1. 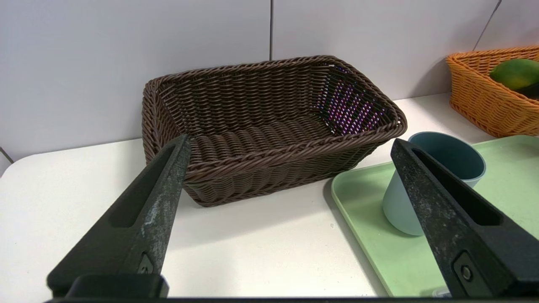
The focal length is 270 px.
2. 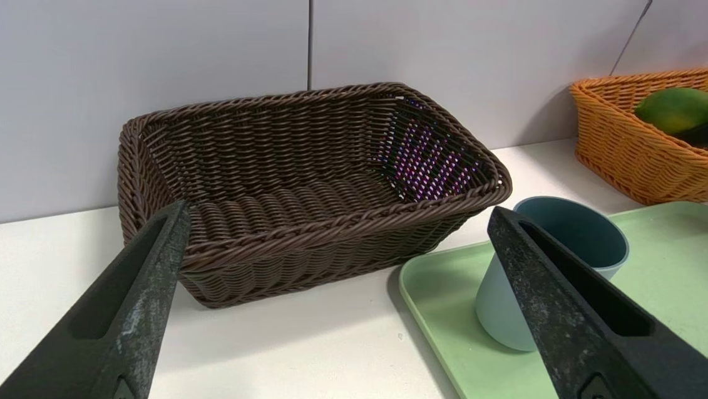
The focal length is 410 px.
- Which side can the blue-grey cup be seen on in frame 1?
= right
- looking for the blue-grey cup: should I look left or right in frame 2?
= right
